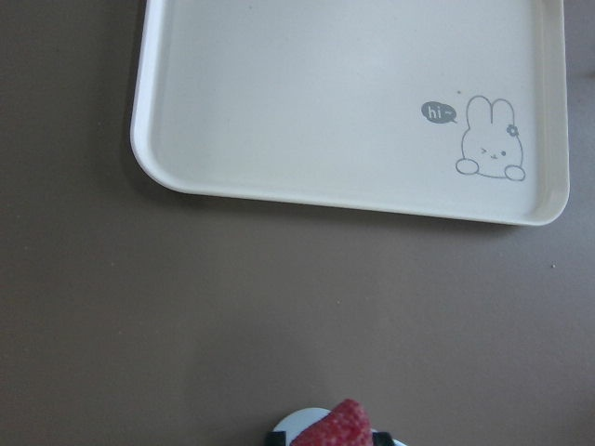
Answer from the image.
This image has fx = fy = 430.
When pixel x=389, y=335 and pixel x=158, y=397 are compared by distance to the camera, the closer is pixel x=158, y=397.
